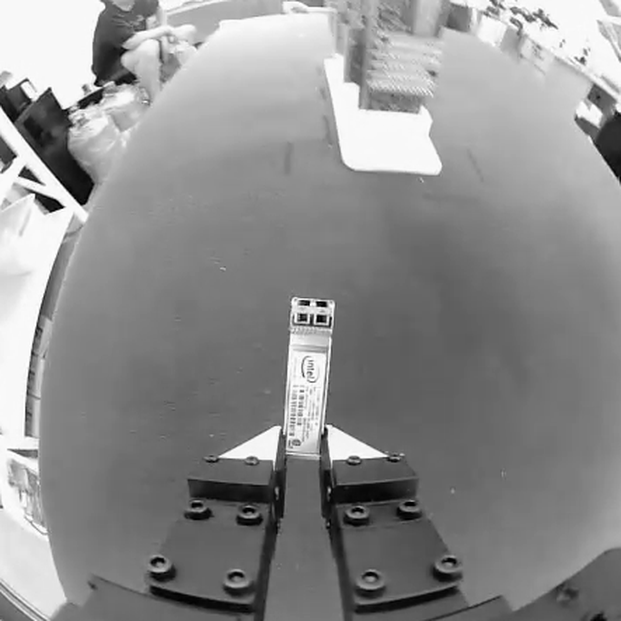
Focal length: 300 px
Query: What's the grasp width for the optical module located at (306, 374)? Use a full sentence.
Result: Edge to edge, the optical module located at (306, 374) spans 1.4 cm.
